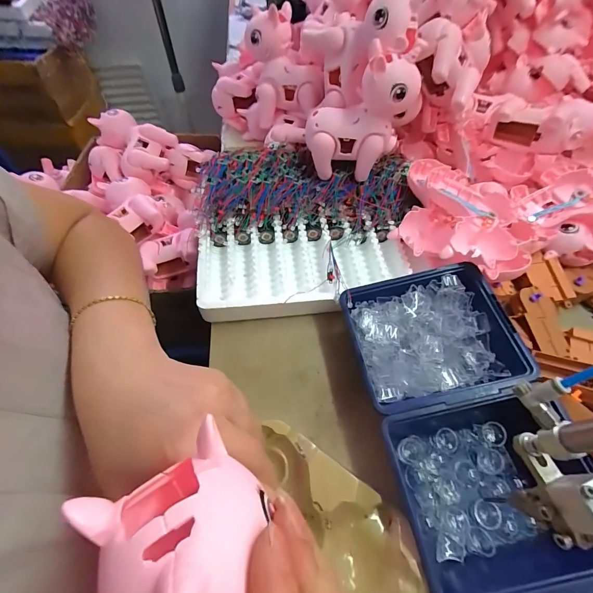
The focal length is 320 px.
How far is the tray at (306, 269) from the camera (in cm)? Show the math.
Endpoints: (196, 286), (430, 264)
Real span ~ 31.8 cm
Span in the image = sqrt((430 - 196)**2 + (286 - 264)**2) = 235 px
Distance = focal length * real span / span in the image = 320 * 31.8 / 235 = 43.3 cm
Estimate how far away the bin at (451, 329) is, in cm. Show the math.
Endpoints: (358, 357), (509, 321)
Real span ~ 17.6 cm
Span in the image = sqrt((509 - 358)**2 + (357 - 321)**2) = 155 px
Distance = focal length * real span / span in the image = 320 * 17.6 / 155 = 36.3 cm
